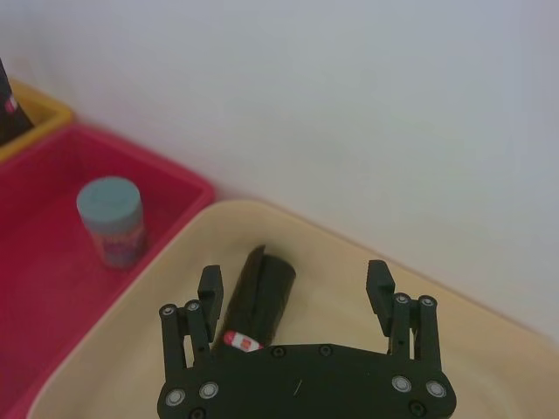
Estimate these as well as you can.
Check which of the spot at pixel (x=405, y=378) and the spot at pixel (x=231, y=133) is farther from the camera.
spot at pixel (x=231, y=133)
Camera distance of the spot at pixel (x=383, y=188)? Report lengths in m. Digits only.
0.272
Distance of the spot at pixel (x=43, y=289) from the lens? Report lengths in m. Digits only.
0.309
